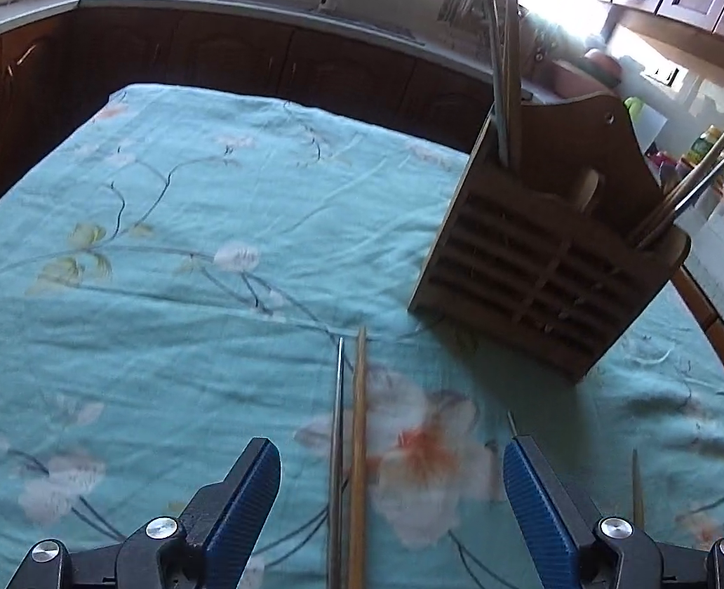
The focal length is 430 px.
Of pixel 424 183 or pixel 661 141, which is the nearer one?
pixel 424 183

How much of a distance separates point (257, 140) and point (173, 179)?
12.1cm

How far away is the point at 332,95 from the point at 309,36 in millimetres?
191

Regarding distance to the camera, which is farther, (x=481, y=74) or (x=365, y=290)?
(x=481, y=74)

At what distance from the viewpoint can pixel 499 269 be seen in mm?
254

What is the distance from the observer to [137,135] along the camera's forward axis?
1.203 feet

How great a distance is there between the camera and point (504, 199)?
0.228 m

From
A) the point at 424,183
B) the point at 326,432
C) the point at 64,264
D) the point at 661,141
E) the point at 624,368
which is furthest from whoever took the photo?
the point at 661,141

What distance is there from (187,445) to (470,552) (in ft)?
0.460

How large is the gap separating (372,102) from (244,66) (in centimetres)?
38.3

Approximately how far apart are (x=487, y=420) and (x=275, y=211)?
0.217m

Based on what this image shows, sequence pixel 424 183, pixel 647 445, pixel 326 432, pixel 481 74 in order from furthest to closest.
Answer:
pixel 481 74, pixel 424 183, pixel 647 445, pixel 326 432

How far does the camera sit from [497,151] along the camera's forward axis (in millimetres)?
219

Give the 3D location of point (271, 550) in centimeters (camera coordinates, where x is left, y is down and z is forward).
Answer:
(3.9, 10.3, 15.1)

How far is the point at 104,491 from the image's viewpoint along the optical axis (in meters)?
0.145

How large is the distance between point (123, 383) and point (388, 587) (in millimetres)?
155

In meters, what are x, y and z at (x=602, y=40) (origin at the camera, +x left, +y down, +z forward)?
(-1.028, -1.157, 1.458)

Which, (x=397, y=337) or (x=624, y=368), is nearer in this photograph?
(x=397, y=337)

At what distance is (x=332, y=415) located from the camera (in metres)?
0.210

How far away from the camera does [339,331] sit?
256 mm

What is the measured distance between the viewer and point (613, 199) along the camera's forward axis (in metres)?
0.250

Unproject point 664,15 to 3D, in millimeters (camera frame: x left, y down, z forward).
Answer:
(-878, -874, 860)

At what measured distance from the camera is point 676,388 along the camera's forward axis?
12.48 inches
